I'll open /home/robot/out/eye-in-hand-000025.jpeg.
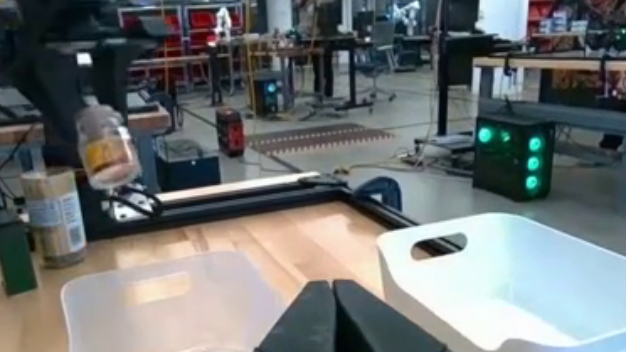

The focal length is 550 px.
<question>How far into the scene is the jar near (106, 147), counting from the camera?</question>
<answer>0.410 m</answer>
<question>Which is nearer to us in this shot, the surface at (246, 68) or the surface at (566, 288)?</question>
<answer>the surface at (566, 288)</answer>
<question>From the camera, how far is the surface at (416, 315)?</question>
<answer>0.394 m</answer>
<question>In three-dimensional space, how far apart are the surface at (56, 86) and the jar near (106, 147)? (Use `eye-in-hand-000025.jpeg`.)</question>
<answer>0.058 m</answer>
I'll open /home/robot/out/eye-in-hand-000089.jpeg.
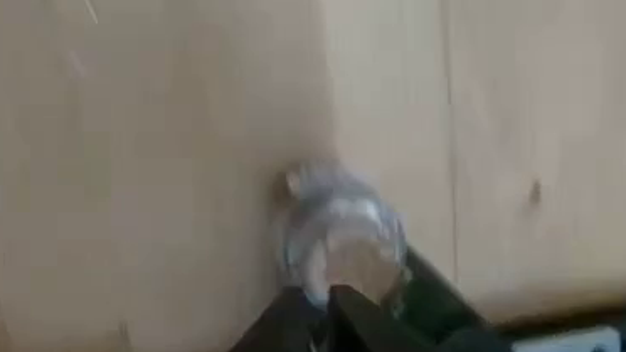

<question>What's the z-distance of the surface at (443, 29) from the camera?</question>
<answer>0.213 m</answer>
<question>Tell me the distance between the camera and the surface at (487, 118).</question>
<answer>0.224 m</answer>
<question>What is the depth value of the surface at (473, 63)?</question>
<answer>0.218 m</answer>
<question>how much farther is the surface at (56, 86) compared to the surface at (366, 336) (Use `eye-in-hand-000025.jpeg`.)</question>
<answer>0.321 m</answer>
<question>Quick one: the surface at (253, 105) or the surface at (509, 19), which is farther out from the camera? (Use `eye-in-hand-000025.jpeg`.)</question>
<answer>the surface at (253, 105)</answer>
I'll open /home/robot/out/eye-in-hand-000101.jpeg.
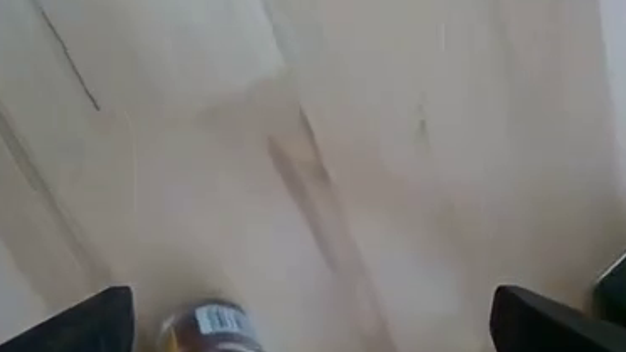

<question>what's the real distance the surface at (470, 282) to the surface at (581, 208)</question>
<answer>0.068 m</answer>
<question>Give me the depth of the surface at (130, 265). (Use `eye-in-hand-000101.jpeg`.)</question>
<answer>0.202 m</answer>
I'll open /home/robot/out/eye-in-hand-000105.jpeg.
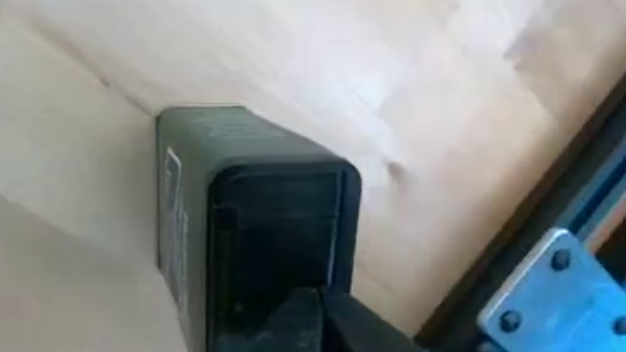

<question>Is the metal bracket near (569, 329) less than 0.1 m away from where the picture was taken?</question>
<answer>no</answer>
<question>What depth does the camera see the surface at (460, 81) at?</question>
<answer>0.204 m</answer>
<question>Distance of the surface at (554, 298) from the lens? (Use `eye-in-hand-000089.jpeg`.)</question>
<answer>0.247 m</answer>
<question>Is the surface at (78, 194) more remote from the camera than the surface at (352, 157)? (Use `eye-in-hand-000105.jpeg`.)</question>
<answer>no</answer>
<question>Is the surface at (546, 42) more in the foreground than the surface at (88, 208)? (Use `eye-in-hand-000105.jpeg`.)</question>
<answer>no</answer>
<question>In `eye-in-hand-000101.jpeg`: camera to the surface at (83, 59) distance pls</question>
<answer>0.180 m</answer>
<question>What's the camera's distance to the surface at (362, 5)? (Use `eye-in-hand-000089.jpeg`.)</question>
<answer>0.206 m</answer>
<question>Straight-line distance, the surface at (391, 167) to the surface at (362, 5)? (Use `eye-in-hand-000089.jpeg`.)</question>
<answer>0.062 m</answer>
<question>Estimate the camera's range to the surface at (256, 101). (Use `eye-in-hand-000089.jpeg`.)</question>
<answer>0.205 m</answer>
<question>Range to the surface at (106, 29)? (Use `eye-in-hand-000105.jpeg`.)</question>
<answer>0.158 m</answer>
